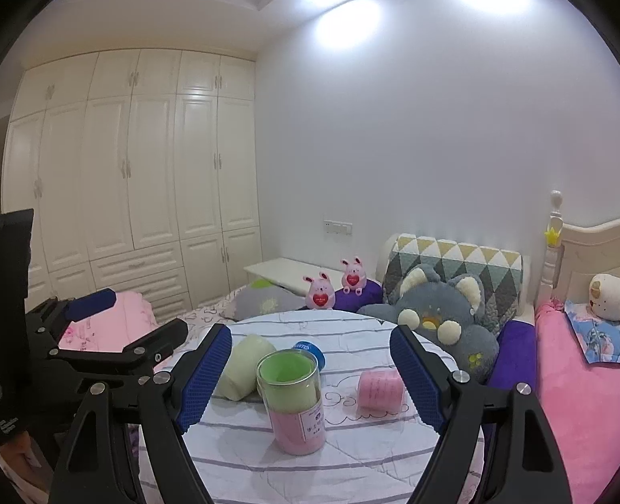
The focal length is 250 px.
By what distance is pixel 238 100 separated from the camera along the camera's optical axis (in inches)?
74.95

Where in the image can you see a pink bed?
(578, 390)

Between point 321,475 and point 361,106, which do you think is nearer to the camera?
point 321,475

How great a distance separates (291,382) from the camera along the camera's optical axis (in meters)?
0.21

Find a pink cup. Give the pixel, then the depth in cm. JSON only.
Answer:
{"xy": [381, 390], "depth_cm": 29.0}

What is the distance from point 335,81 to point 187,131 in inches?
47.95

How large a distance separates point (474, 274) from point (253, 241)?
1872mm

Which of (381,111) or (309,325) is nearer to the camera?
(309,325)

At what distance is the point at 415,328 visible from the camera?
85.4cm

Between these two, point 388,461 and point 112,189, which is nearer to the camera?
point 388,461

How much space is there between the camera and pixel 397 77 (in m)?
1.07

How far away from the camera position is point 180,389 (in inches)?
2.55

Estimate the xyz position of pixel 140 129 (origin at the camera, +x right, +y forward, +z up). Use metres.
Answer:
(-1.292, 1.384, 0.960)

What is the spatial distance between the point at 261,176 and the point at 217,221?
55.8cm

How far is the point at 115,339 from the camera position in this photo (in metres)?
0.73

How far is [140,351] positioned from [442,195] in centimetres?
127.6

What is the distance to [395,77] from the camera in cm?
107.9

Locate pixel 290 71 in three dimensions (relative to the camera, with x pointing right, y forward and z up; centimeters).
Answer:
(-16.0, 162.0, 148.1)

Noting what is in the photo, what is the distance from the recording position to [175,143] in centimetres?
162.0
